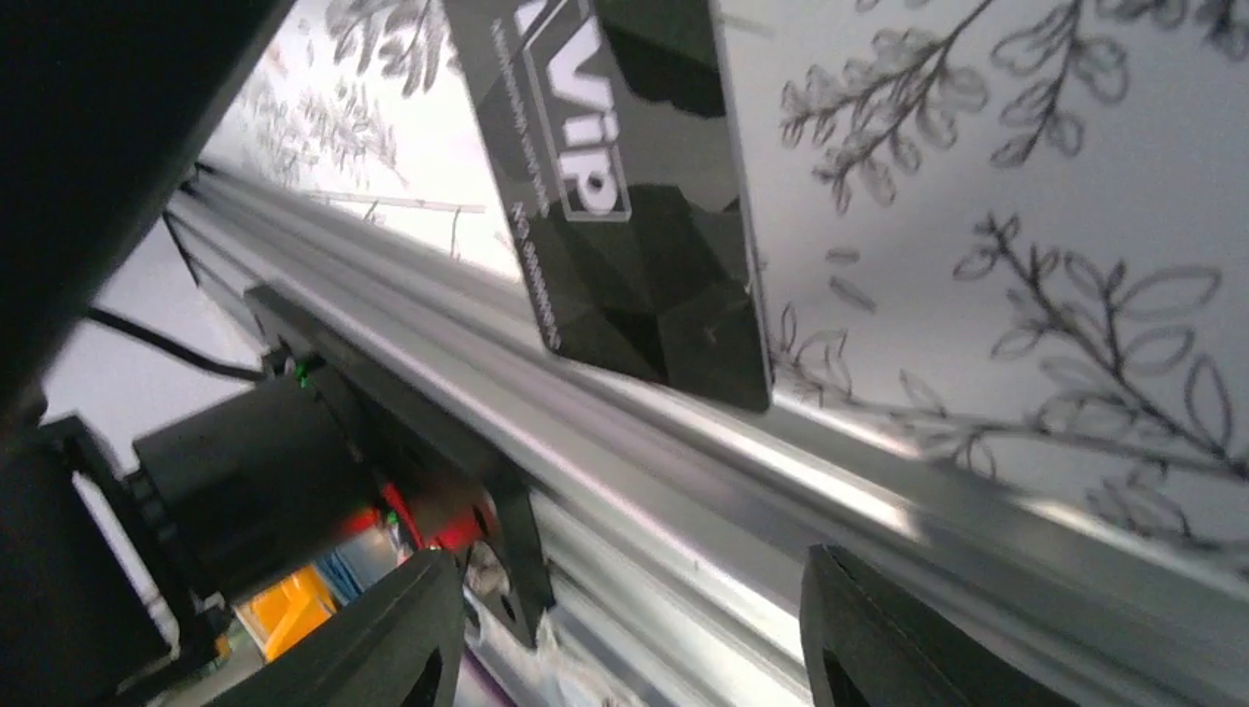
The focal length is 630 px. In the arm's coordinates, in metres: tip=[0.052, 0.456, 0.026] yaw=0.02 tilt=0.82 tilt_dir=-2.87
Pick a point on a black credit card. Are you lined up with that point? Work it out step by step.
Black credit card: pixel (591, 74)
Spot straight below the gripper: (721, 516)
Gap right in the picture ~ -0.028 m
Gap up in the picture ~ 0.065 m
Picture right, in the arm's axes = (cos(yaw), sin(yaw)) = (cos(0.02), sin(0.02)) = (1.000, 0.020)
Picture up, in the arm's axes = (-sin(yaw), cos(yaw)) = (-0.020, 1.000)
Move = gap right * picture right + gap up * picture up = -0.028 * (1.000, 0.020) + 0.065 * (-0.020, 1.000) = (-0.029, 0.064) m
Goal = tip + move = (0.052, 0.456) + (-0.029, 0.064) = (0.023, 0.520) m
Length of the move = sqrt((-0.029)**2 + 0.064**2) = 0.070 m
Lined up (within 0.02 m)? 0.070 >= 0.02, so no
